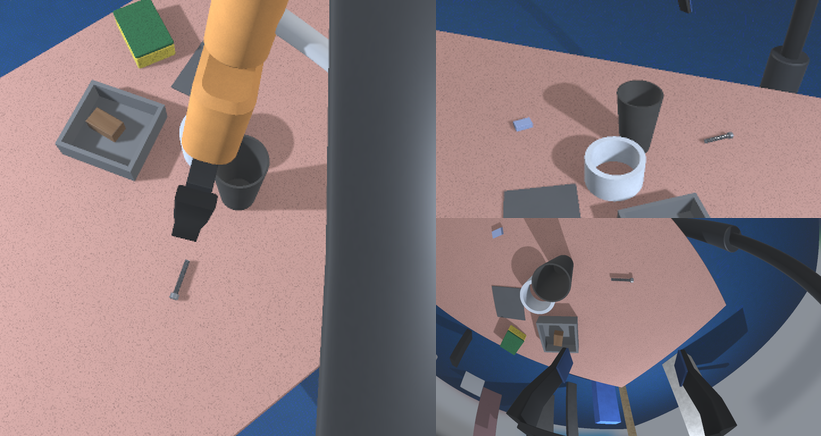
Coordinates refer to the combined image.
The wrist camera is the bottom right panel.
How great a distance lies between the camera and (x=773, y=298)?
1.572 m

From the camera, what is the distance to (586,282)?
1.137 feet

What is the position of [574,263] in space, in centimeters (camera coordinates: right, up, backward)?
(-12.9, 15.1, -30.8)

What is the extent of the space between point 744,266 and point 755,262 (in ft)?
0.750

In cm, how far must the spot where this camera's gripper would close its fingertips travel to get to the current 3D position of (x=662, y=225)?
32.2

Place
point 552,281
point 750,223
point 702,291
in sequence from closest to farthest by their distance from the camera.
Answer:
1. point 552,281
2. point 702,291
3. point 750,223

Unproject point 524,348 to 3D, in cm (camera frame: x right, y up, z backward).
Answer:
(-38.6, -7.8, -44.1)

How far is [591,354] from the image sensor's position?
20.82 inches

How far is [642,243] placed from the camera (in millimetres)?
308

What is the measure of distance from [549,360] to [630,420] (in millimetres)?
1028

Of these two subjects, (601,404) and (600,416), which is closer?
(600,416)

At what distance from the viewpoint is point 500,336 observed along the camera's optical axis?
15.06 inches

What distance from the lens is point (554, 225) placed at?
237 millimetres

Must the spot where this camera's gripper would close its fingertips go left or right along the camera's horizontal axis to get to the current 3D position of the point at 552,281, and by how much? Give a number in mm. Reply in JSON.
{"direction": "left", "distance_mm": 160}

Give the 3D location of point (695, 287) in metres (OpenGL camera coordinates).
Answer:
(0.212, 0.126, -0.419)

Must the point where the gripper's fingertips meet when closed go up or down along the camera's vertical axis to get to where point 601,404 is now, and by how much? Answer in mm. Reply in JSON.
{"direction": "down", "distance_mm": 789}

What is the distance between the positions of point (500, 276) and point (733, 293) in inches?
74.15

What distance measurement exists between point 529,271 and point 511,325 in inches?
8.05

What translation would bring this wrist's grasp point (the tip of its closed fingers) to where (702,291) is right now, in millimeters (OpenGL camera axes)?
(255, 149, -300)

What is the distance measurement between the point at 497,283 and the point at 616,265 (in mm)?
339

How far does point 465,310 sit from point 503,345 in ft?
0.676

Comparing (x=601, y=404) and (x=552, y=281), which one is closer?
(x=552, y=281)

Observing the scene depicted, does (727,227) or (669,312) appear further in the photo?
(669,312)

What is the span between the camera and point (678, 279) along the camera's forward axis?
39.3cm

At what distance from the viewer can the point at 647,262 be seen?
344 millimetres

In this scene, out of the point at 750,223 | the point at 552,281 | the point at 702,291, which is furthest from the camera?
the point at 750,223

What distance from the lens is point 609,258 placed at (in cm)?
31.9
